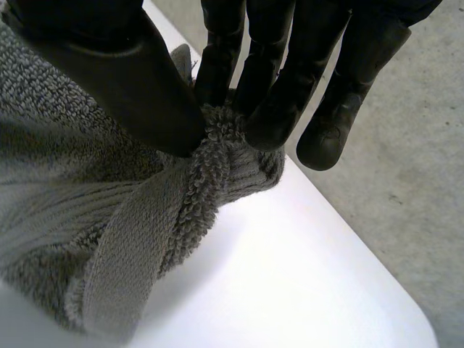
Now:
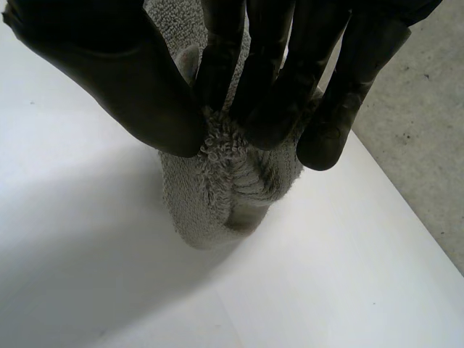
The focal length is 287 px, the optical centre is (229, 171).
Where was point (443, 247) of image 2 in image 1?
[354, 228]
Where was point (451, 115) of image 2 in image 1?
hidden
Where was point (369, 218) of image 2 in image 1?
[284, 222]
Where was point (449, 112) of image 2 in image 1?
hidden
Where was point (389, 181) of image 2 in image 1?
[304, 176]
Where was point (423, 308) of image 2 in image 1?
[336, 297]
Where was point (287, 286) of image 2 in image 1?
[201, 324]
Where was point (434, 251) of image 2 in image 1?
[346, 235]
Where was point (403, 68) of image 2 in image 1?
hidden
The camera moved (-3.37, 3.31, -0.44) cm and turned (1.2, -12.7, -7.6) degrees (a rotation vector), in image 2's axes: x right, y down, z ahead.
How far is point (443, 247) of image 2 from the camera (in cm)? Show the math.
In image 1: (354, 228)
Lens distortion: small
With the camera's turn undone = (354, 228) rotated by (-1.2, 12.7, 7.6) degrees = (429, 265)
Disparity in y = 265 - 247 = 18 px
Pixels from centre = 265 - 171 = 94 px
Depth = (focal length × move down - pixels from centre × move ahead) / disparity = (287 × 3.31 - 94 × (-0.44)) / 18 = (949.97 - (-41.36)) / 18 = 991.33 / 18 = 55.1 cm
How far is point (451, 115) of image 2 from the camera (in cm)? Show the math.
In image 1: hidden, so can't triangulate
Estimated depth ≈ 52.2 cm
